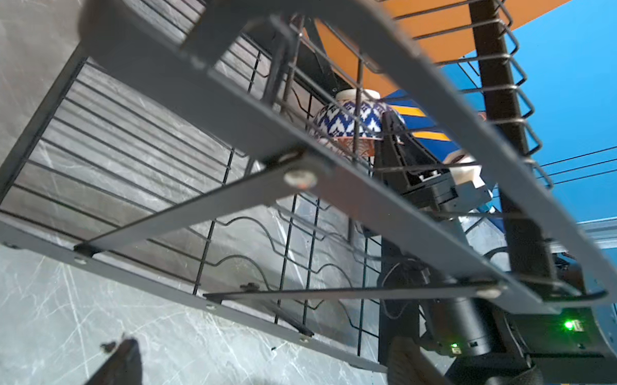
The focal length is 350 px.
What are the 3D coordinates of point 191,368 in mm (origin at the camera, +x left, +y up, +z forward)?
(100, -138, 294)

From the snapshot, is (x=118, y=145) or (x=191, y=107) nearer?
(x=191, y=107)

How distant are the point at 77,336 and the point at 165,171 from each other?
13.9 cm

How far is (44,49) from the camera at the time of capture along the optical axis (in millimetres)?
253

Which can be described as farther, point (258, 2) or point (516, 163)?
point (516, 163)

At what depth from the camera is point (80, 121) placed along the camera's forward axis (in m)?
0.263

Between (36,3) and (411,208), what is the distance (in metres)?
0.335

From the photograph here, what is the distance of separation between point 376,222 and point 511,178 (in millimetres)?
38

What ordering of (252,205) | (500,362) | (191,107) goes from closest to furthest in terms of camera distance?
(191,107) → (252,205) → (500,362)

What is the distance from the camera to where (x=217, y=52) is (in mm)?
59

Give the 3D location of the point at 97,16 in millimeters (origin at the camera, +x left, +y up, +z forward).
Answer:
(37, 29, 54)

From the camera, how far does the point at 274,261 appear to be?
1.250 ft

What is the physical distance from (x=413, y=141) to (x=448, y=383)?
11.03 inches

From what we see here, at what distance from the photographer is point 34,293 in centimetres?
22.4

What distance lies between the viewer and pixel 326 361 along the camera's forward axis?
0.404 metres

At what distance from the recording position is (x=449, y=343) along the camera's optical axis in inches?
12.51

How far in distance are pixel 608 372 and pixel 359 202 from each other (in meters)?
0.264

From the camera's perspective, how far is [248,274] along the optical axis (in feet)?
1.159

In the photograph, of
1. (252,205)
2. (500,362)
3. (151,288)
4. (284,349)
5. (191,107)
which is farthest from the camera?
(284,349)

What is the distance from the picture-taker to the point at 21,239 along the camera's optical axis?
212mm

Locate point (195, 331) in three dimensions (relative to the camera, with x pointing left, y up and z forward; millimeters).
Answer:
(100, -113, 303)

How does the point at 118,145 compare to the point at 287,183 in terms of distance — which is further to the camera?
the point at 118,145

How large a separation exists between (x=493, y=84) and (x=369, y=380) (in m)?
0.353
